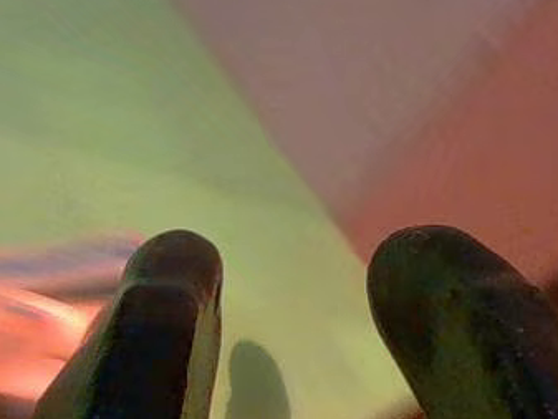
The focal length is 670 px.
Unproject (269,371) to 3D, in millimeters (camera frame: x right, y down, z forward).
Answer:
(-2, 35, 141)

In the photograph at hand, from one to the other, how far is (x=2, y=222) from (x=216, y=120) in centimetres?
8.2

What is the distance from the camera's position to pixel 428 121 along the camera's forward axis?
190mm

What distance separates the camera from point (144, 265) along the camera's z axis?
86 mm

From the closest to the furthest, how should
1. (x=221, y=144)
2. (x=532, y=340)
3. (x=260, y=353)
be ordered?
(x=532, y=340)
(x=260, y=353)
(x=221, y=144)

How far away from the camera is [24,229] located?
13.7cm

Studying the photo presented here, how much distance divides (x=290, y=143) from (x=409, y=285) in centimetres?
13.0

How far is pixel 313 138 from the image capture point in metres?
0.210

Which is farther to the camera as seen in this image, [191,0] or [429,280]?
[191,0]

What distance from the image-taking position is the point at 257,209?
7.29 inches

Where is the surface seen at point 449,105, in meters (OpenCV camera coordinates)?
(0.048, -0.029, 0.187)

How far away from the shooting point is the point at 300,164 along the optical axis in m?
0.215

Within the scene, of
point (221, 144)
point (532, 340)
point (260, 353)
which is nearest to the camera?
point (532, 340)

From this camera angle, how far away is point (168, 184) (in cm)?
17.0

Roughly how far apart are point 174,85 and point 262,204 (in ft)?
0.154

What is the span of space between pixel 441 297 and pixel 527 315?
0.035ft

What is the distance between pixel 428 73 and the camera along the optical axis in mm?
184

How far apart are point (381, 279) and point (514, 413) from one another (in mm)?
39

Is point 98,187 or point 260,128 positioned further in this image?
point 260,128

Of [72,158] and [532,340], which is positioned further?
[72,158]

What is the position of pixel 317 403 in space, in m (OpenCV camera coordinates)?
(0.008, 0.042, 0.142)

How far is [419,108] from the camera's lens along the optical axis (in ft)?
0.614
